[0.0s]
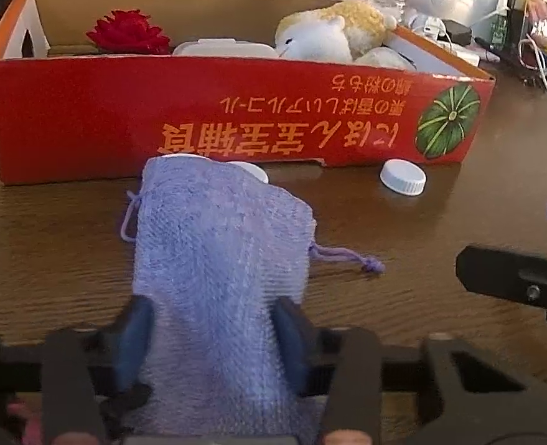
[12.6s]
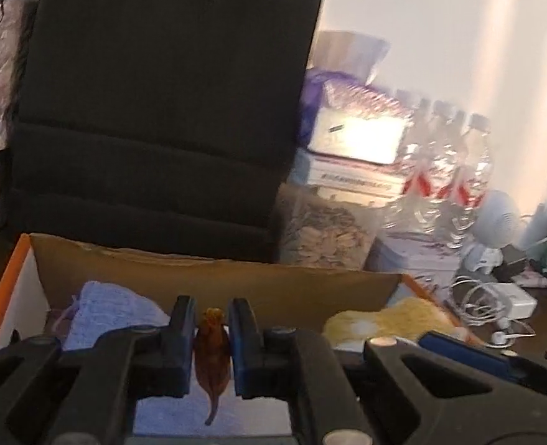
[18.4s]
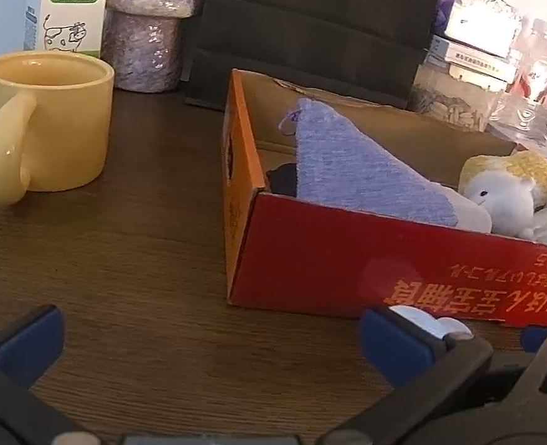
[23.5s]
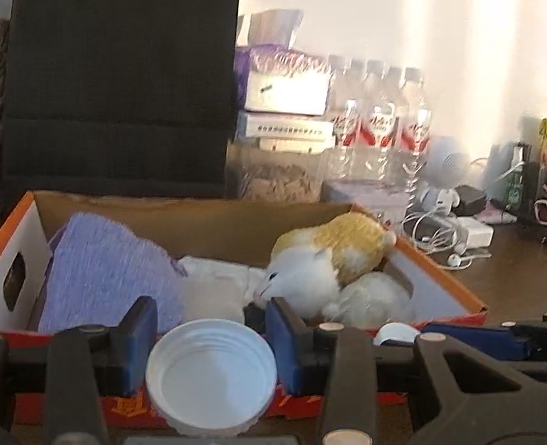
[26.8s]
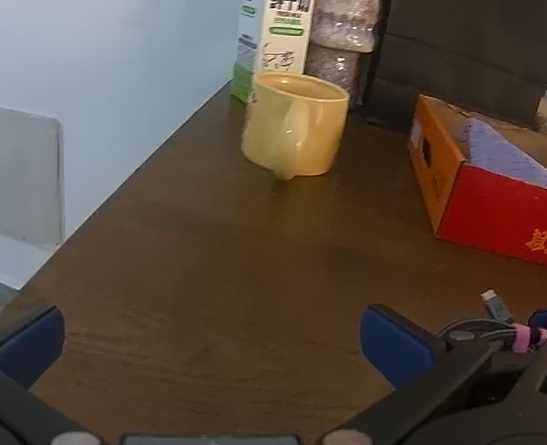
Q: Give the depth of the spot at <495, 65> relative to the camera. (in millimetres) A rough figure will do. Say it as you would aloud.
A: five hundred eighty-three millimetres
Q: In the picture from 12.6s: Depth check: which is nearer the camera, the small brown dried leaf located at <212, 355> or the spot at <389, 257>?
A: the small brown dried leaf located at <212, 355>
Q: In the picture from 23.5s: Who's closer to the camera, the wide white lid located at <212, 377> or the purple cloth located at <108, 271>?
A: the wide white lid
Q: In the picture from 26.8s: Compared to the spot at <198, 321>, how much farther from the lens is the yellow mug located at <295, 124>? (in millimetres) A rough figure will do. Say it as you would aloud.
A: one hundred twenty-one millimetres
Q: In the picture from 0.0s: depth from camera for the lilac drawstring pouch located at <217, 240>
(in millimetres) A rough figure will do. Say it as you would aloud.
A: one hundred sixty-three millimetres
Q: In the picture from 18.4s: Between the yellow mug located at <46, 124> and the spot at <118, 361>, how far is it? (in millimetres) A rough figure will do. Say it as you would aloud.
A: one hundred fifty-eight millimetres
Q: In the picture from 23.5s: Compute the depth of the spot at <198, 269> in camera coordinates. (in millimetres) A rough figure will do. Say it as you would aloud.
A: four hundred twenty-two millimetres
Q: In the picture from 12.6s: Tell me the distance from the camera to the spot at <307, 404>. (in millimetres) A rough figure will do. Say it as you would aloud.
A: seventy-three millimetres
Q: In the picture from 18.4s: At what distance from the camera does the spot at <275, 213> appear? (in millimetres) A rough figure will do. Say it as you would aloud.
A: two hundred fourteen millimetres
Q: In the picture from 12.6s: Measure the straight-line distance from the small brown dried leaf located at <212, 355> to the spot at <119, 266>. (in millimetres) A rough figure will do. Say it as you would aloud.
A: two hundred thirty millimetres
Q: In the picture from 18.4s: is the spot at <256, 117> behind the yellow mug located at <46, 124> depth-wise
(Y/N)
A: Y
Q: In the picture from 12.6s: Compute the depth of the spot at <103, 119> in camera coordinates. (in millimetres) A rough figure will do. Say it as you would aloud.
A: three hundred ninety millimetres
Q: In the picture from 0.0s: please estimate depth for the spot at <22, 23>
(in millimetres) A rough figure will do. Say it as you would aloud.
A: two hundred sixty-six millimetres
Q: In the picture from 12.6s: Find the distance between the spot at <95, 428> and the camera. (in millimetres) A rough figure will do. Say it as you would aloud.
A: sixty millimetres
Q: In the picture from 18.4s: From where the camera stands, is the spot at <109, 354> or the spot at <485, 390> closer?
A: the spot at <485, 390>
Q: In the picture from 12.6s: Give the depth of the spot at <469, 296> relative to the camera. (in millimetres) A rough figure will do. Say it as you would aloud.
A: five hundred sixty-one millimetres
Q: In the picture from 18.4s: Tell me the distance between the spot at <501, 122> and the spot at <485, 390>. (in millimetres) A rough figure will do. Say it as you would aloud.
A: six hundred thirty-four millimetres
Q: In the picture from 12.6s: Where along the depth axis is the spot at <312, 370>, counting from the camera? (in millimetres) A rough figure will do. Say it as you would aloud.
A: eighty-four millimetres
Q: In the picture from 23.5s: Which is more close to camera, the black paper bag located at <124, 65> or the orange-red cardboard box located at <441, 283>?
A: the orange-red cardboard box
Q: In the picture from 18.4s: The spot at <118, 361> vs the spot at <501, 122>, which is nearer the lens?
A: the spot at <118, 361>
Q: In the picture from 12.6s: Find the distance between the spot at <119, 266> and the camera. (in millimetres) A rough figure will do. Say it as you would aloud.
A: three hundred thirty-three millimetres
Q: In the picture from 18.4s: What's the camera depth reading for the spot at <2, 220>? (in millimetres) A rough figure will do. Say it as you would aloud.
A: two hundred fifty-two millimetres
